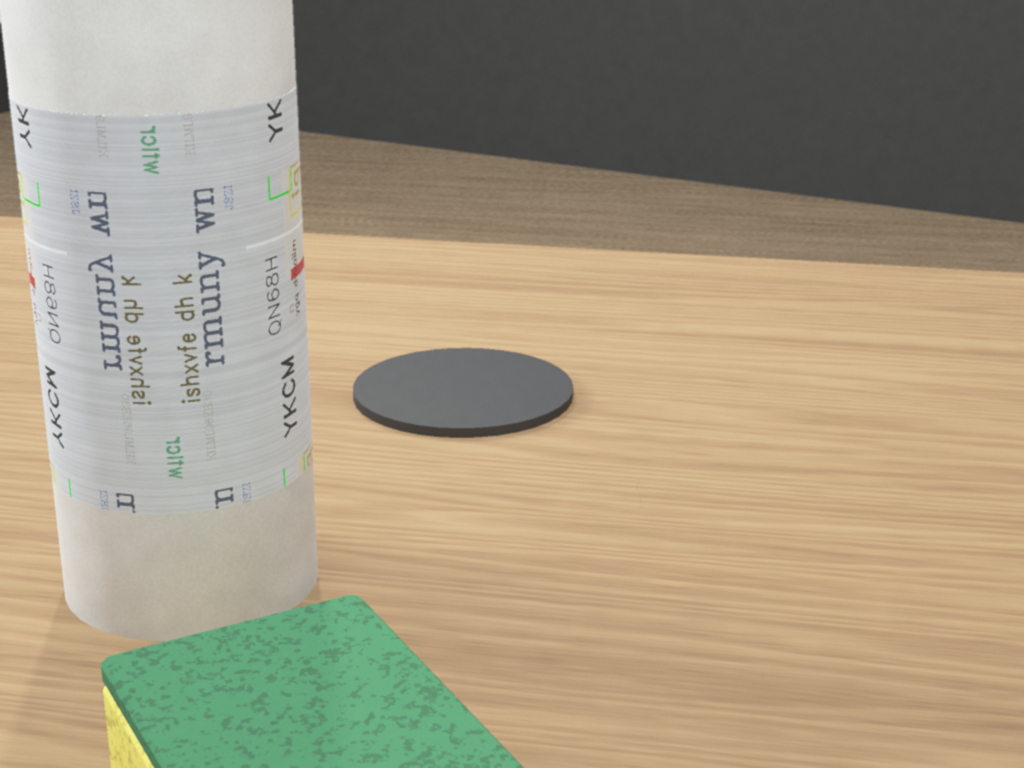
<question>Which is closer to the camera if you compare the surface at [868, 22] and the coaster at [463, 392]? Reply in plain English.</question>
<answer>The coaster at [463, 392] is nearer the lens.</answer>
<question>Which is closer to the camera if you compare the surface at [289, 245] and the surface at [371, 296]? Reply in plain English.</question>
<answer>The surface at [289, 245] is nearer the lens.</answer>
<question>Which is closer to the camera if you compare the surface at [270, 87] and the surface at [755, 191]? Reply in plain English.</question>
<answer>The surface at [270, 87] is nearer the lens.</answer>
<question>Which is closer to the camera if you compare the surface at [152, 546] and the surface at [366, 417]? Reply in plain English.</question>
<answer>The surface at [152, 546] is nearer the lens.</answer>
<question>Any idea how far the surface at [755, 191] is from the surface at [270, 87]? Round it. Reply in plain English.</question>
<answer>Straight line: 338 centimetres.</answer>
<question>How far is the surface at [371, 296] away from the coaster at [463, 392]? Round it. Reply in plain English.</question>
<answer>My estimate is 14 centimetres.</answer>
